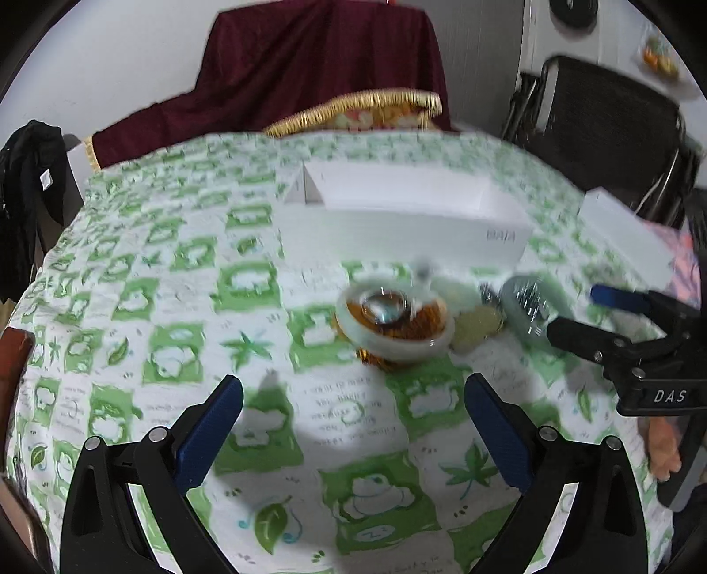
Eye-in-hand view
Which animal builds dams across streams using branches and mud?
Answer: Beavers build dams across streams using branches and mud.
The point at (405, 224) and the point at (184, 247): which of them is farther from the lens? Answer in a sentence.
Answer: The point at (184, 247) is further.
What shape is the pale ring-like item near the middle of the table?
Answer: It is round, like a circle.
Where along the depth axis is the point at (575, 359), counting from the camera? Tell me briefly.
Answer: 14.2 cm.
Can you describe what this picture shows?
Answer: A black gripper with blue pads reaches over a table with a patterned cloth, where an open box and some small items lie, while another gripper comes in from the right and a chair and a draped cloth stand behind.
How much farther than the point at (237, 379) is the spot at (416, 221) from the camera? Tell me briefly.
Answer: 6.8 cm behind.
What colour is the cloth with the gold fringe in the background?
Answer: Dark maroon
